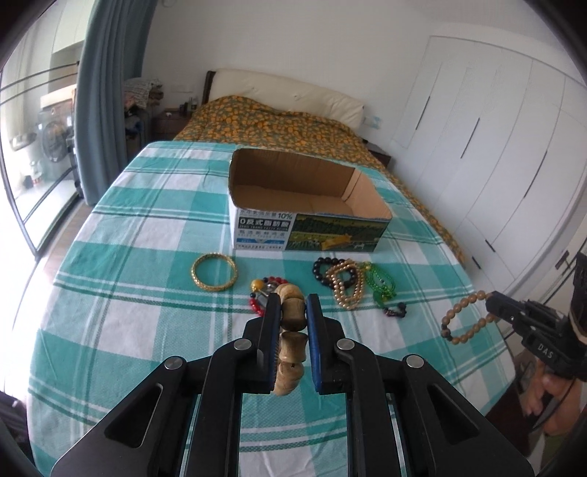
- How broad is the cardboard box in centimetres? Number only.
= 31.5
- From this vantage point, how far off is the cardboard box in centimetres? Number only.
= 49.4
